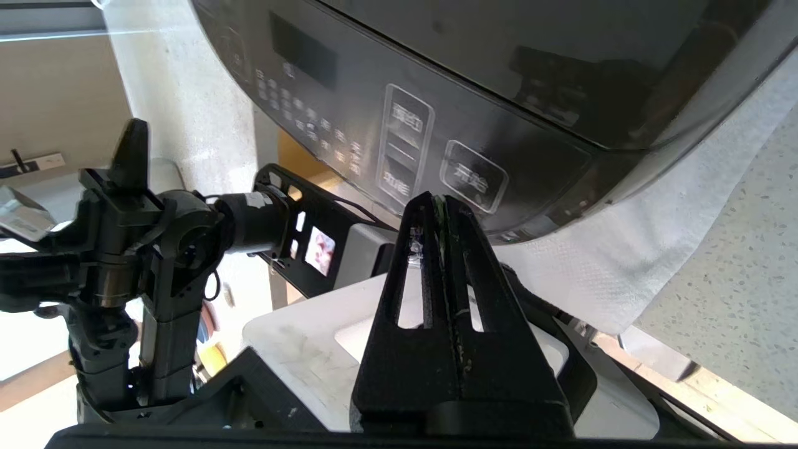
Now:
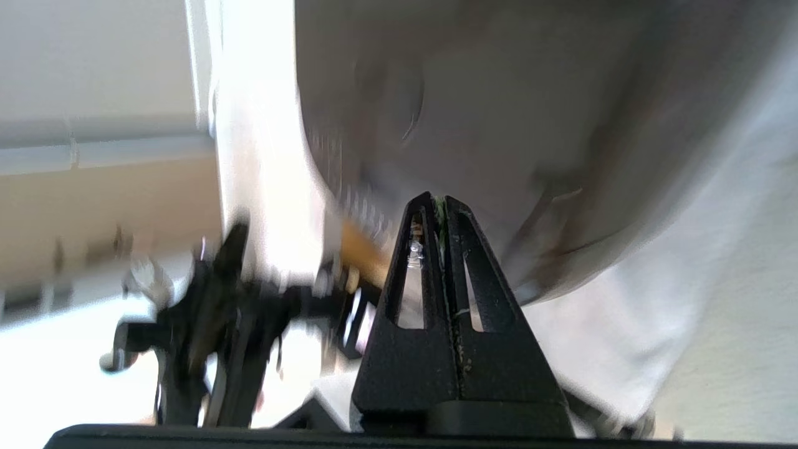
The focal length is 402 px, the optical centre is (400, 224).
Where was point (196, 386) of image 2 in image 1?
[116, 325]
